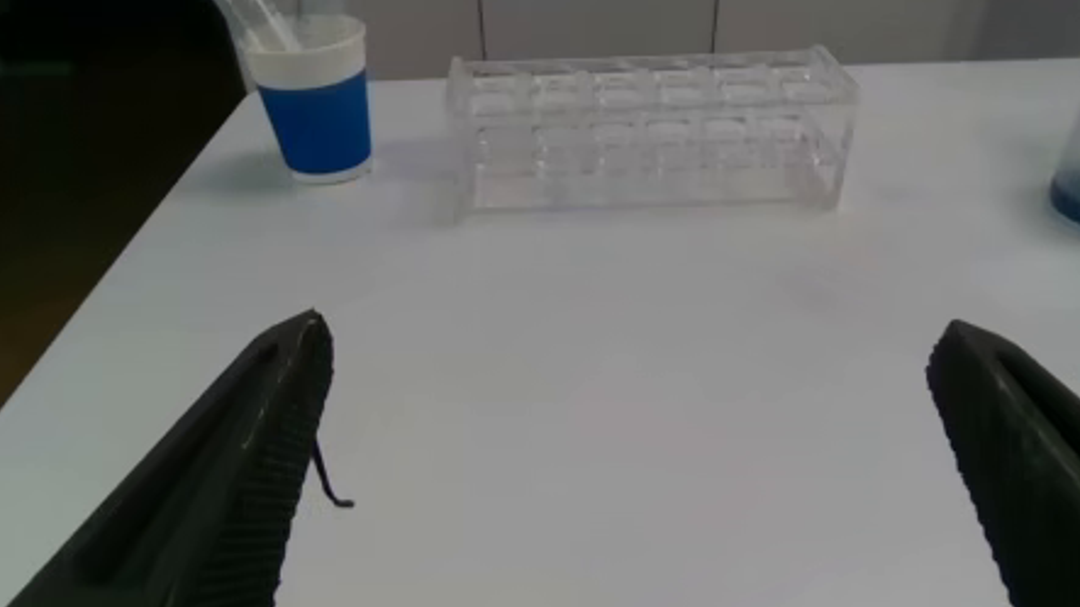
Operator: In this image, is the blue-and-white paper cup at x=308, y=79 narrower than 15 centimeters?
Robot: Yes.
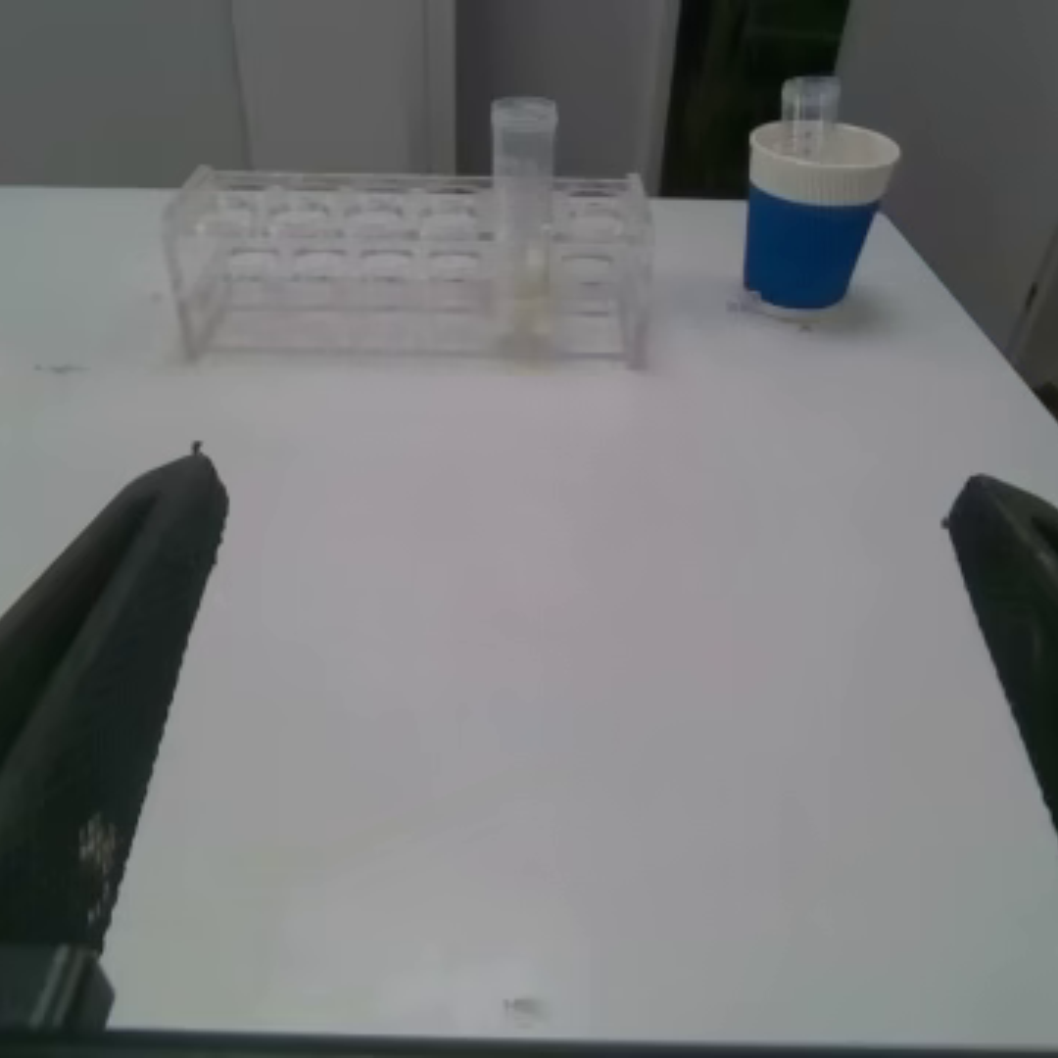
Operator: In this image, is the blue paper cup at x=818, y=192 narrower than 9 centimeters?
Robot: Yes.
